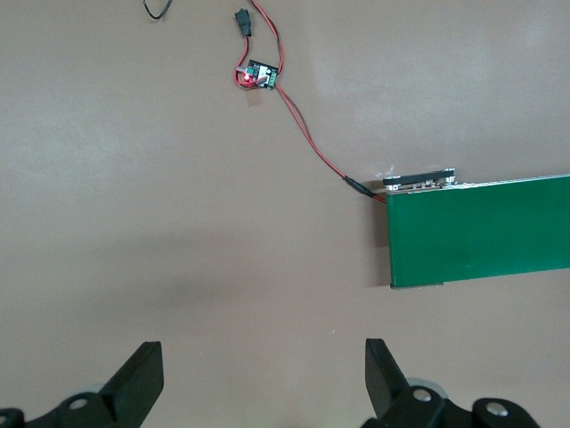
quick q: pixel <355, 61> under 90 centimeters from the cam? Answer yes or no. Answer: Yes.
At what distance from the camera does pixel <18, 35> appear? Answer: 55.0 centimeters.
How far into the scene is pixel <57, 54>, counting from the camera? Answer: 55.5 centimeters.
